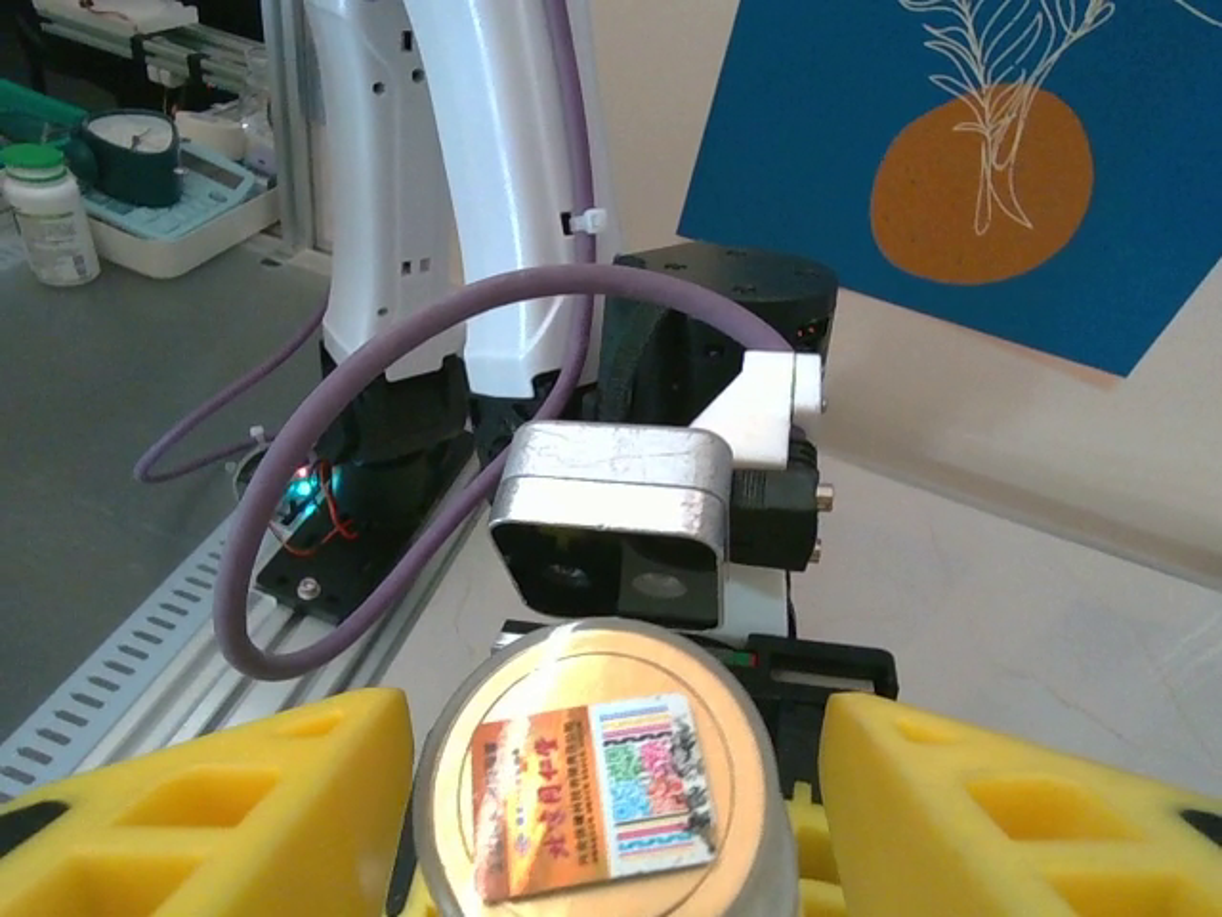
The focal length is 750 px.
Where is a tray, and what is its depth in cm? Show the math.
Position in the image: (195, 237)
Opposite edges: (100, 253), (270, 226)
Size in the image = √((270 - 100)² + (253 - 226)²) = 172 px
Real size ≈ 15.9 cm
Depth = focal length · real size / size in the image = 750 · 15.9 / 172 = 69.3 cm
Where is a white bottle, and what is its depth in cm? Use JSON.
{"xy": [44, 201], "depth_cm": 60.4}
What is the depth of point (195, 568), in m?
0.472
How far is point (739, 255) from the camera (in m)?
0.230
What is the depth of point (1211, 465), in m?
0.677
